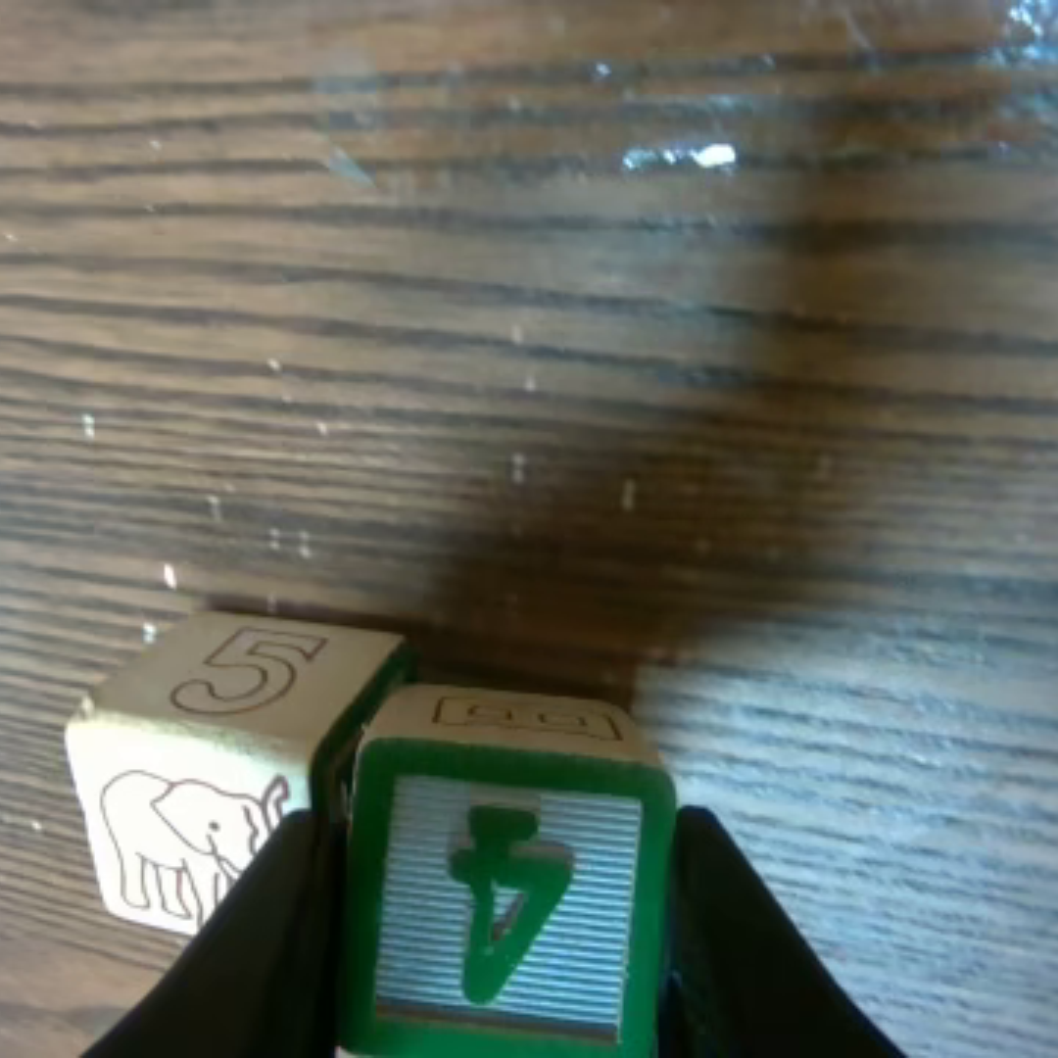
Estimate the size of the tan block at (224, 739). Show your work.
Real span ≈ 3.8 cm
Endpoints: (94, 856), (348, 629)
Apparent span = √((348 - 94)² + (856 - 629)²) = 341 px
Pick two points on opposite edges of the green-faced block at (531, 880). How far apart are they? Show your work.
Real span ≈ 2.7 cm
Endpoints: (347, 865), (666, 892)
Apparent span = √((666 - 347)² + (892 - 865)²) = 320 px
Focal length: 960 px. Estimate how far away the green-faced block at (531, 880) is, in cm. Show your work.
Depth = focal length · real span / apparent span = 960 · 2.7 / 320 = 8.1 cm
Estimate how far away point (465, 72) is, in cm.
9.6
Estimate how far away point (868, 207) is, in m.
0.090
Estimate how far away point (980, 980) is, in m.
0.116
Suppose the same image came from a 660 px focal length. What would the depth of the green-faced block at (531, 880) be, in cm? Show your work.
Depth = focal length · real span / apparent span = 660 · 2.7 / 320 = 5.6 cm
